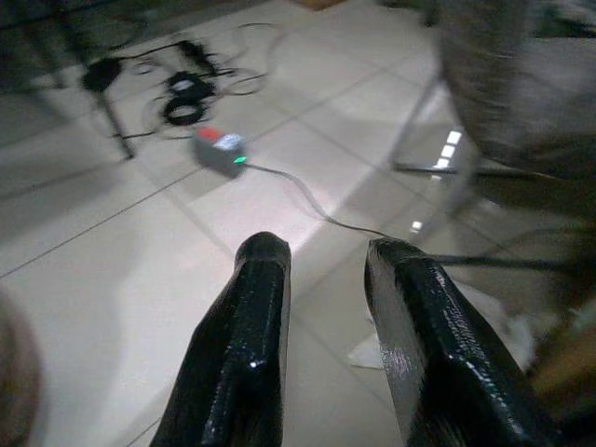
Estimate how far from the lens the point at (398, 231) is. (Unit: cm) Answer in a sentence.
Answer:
The z-distance from the camera to the point at (398, 231) is 100.4 centimeters.
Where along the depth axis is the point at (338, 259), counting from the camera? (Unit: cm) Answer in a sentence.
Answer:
In this image, the depth of the point at (338, 259) is roughly 95.5 centimeters.
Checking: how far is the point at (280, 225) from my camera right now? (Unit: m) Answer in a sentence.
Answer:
The z-distance from the camera to the point at (280, 225) is 1.023 meters.
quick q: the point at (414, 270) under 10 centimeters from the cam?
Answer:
Yes.
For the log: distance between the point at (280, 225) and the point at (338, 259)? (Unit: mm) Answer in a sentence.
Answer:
Measured in 3D, the distance from the point at (280, 225) to the point at (338, 259) is 185 millimeters.
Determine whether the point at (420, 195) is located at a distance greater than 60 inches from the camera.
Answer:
No.
